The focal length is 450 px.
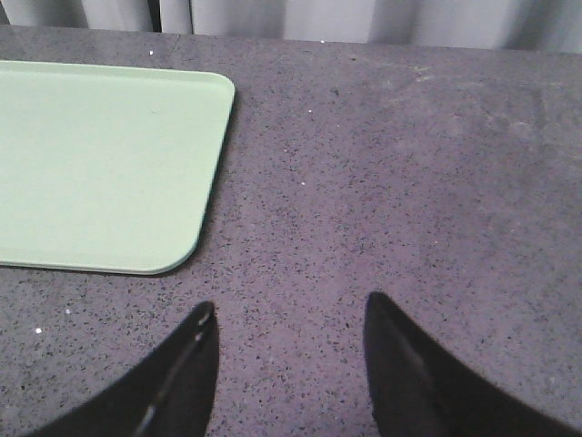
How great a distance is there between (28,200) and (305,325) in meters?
0.259

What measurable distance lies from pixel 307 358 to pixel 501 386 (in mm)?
127

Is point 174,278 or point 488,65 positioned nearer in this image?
point 174,278

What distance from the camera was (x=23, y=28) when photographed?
59.4 cm

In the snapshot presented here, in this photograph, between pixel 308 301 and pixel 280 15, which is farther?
pixel 280 15

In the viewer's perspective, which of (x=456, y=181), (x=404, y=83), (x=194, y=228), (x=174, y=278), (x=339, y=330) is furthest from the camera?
(x=404, y=83)

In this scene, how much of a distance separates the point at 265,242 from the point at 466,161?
217mm

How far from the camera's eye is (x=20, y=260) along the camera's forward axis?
13.34 inches

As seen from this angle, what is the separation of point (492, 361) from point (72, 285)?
0.306m

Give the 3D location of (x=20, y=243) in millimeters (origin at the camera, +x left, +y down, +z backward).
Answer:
(213, 28, -359)

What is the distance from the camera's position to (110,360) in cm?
30.2

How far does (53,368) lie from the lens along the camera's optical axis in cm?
29.9

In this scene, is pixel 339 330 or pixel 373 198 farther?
pixel 373 198

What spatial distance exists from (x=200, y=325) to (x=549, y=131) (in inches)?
19.01

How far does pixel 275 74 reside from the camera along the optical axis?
21.11 inches

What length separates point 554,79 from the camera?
534mm

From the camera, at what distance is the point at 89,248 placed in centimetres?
35.8

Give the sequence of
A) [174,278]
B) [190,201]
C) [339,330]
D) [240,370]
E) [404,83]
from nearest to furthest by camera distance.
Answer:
[240,370] < [339,330] < [174,278] < [190,201] < [404,83]

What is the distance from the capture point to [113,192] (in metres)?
0.396

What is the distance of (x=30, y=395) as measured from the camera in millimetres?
287

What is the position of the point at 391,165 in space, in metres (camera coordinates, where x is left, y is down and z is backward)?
(-0.100, -0.041, -0.433)

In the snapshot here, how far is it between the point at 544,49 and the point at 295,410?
0.569m

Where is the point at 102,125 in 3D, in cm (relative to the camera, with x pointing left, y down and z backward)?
(18.8, -8.4, -45.6)
